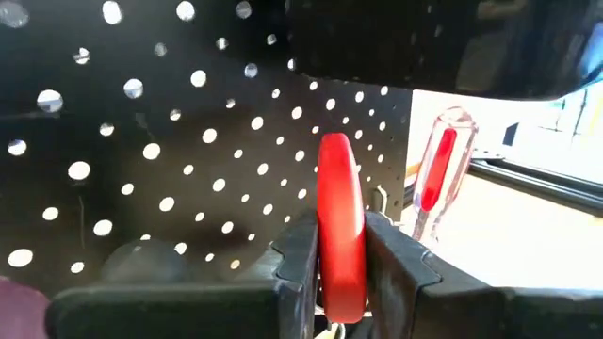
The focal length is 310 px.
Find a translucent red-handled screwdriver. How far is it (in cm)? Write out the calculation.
Position in the image: (447, 156)
Edges: (420, 169), (460, 182)
Span in pixels = √((460 − 420)² + (182 − 169)²) = 42 px
Physical span ≈ 2.3 cm
Distance from the camera = focal length × physical span ÷ span in pixels = 310 × 2.3 ÷ 42 = 17.0 cm
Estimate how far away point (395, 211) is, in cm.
27.2
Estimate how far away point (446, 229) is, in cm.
40.9
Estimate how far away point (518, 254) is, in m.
0.36
